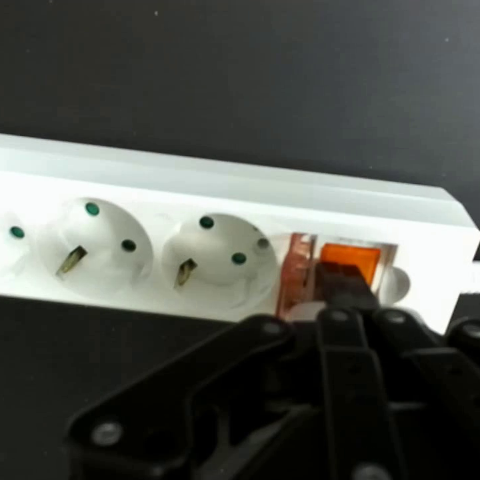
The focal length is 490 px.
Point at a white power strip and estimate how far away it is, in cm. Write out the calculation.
Pixel: (1, 201)
Edges: (135, 309), (154, 153)
Apparent size = √((154 − 135)² + (309 − 153)²) = 157 px
Actual size ≈ 6.0 cm
Distance = focal length × actual size ÷ apparent size = 490 × 6.0 ÷ 157 = 18.7 cm
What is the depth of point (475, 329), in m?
0.12
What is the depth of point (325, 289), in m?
0.15
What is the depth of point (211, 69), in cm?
18.3
